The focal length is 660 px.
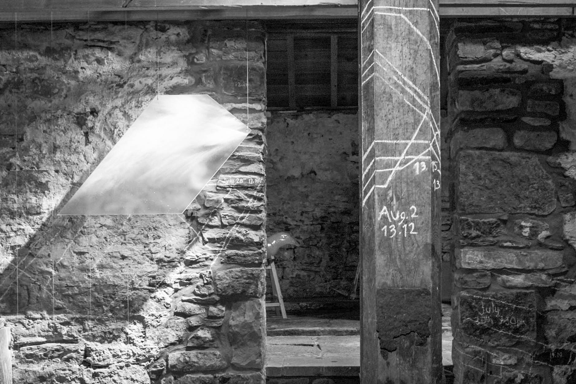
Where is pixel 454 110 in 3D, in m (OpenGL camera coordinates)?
(0.81, 0.39, -3.18)

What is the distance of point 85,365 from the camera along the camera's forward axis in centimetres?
311

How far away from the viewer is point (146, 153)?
3.03 metres

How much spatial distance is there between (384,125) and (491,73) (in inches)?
64.1

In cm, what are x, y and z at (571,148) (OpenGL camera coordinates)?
(133, 20, -305)

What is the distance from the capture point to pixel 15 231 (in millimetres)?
3167

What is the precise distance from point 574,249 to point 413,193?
1.72 m

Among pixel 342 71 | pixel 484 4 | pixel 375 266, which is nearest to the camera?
pixel 375 266

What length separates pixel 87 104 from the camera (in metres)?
3.18

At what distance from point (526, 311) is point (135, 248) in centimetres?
186

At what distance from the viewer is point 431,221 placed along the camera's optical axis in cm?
167

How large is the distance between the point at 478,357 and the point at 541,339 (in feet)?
1.02

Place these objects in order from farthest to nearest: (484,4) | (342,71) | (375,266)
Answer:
(342,71), (484,4), (375,266)

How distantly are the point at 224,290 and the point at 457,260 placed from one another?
43.6 inches

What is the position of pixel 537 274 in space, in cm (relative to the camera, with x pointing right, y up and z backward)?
(117, -39, -302)

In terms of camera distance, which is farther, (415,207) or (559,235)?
(559,235)

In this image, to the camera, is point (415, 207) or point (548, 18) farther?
point (548, 18)

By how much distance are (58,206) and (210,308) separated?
2.84 ft

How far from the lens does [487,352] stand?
301cm

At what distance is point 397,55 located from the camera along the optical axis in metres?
1.70

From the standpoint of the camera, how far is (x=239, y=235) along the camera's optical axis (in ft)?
10.1

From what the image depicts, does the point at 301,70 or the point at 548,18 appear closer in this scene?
the point at 548,18

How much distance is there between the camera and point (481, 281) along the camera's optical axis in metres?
3.02
